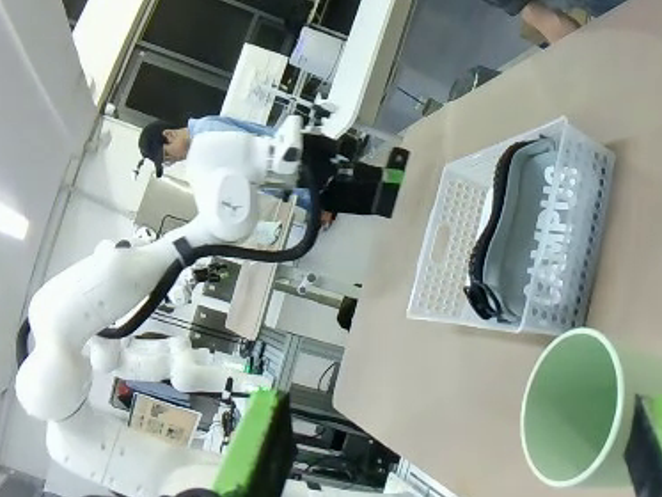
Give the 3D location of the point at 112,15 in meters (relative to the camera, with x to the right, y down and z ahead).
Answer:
(-1.984, -2.026, 5.296)

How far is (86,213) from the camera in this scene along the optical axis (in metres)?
5.874

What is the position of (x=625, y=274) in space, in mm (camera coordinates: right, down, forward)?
(293, 28, 602)

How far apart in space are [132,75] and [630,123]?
18.462 ft

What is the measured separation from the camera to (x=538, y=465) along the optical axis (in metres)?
0.337

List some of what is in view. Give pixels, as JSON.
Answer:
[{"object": "cup", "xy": [614, 410]}]

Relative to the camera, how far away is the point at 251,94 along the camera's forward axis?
15.878ft

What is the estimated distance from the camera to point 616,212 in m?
0.640

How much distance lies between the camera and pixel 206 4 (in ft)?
18.303

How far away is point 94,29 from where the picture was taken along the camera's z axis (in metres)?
5.306

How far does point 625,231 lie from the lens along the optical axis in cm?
62.0

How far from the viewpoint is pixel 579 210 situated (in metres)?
0.587
